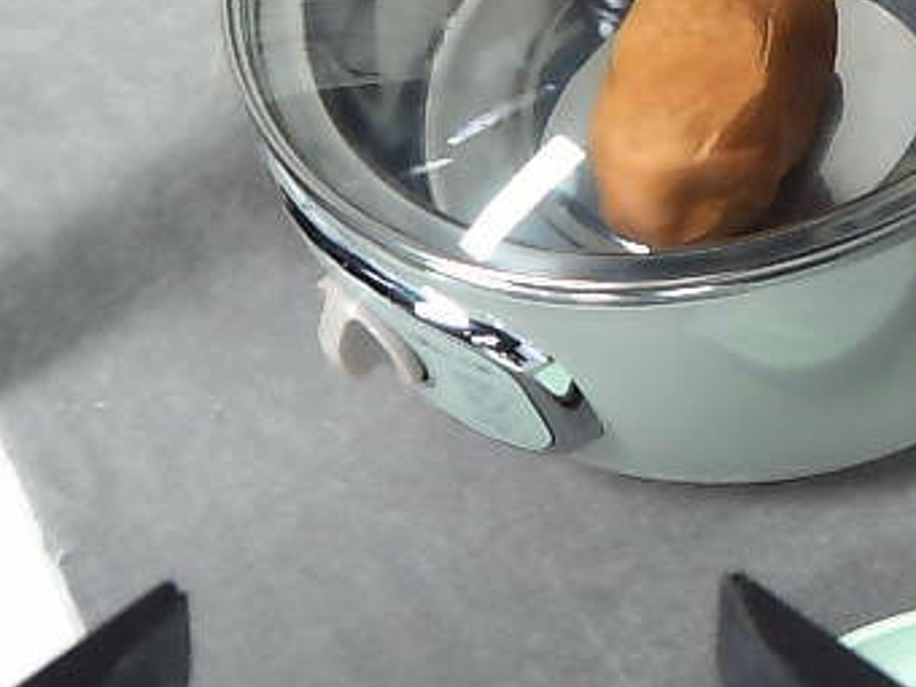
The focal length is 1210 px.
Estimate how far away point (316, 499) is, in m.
0.415
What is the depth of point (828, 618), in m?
0.344
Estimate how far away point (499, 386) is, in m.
0.305
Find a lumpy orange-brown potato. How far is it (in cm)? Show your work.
Location: (709, 109)
Edges: (613, 63), (818, 121)
Span in the image = √((818 - 613)² + (121 - 63)²) = 213 px
Real span ≈ 5.9 cm
Distance = focal length × real span / span in the image = 1210 × 5.9 / 213 = 33.5 cm
